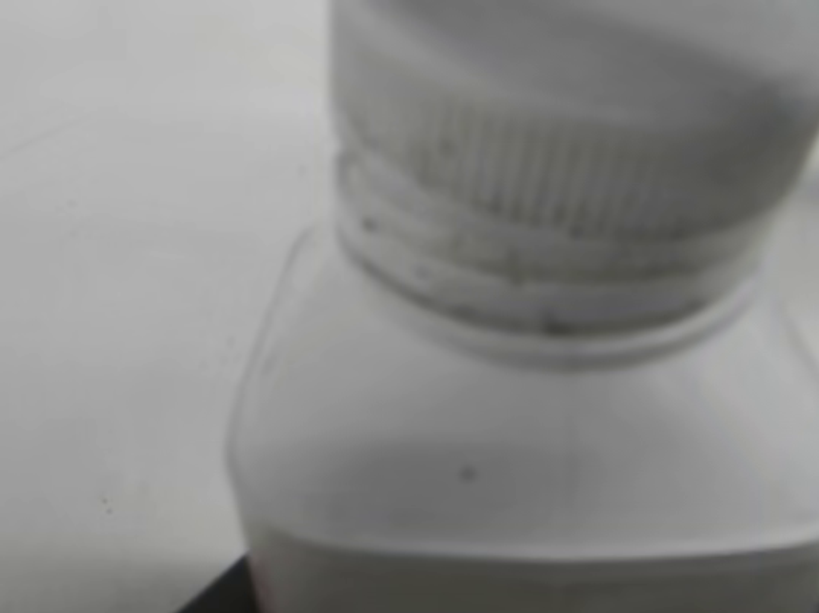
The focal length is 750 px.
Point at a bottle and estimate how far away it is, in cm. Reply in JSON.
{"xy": [451, 365], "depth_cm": 20.3}
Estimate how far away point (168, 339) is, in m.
0.224
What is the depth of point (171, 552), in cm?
16.6
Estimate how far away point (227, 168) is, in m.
0.314
